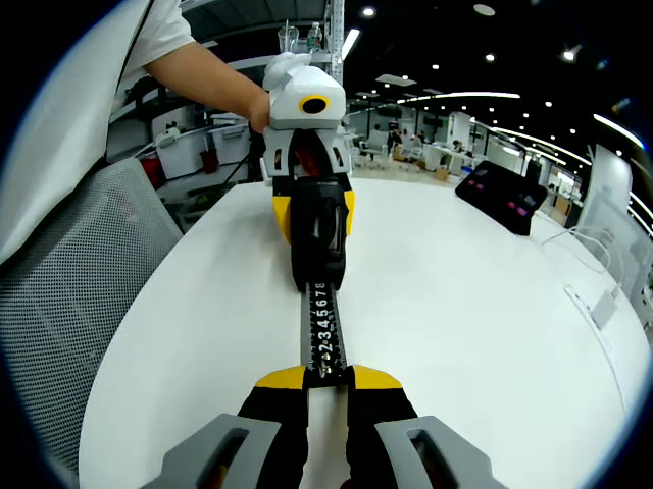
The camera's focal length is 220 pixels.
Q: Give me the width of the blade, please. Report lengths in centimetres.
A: 2.4
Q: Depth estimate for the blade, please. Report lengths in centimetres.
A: 11.5
